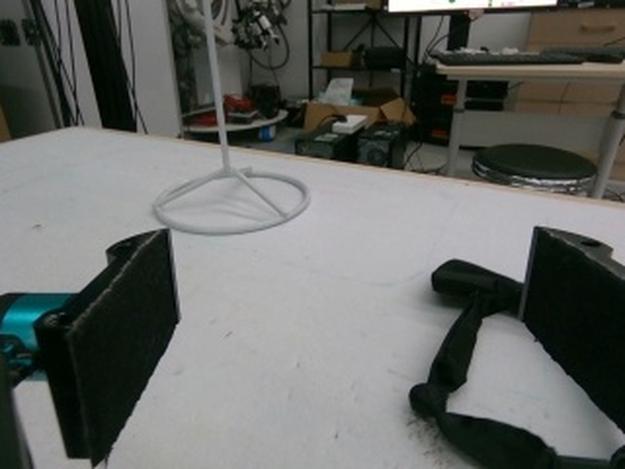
[request] In this image, is point 317,157 over 30 inches away from the camera? True or false?
[reply] true
[request] What's the distance between point 315,317 and point 325,229? Answer in inches.
[reply] 4.3 inches
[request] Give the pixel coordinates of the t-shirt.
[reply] not found
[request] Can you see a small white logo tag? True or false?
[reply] false
[request] How distant is point 22,217 from the strap at 459,372? Answer in inches.
[reply] 14.4 inches
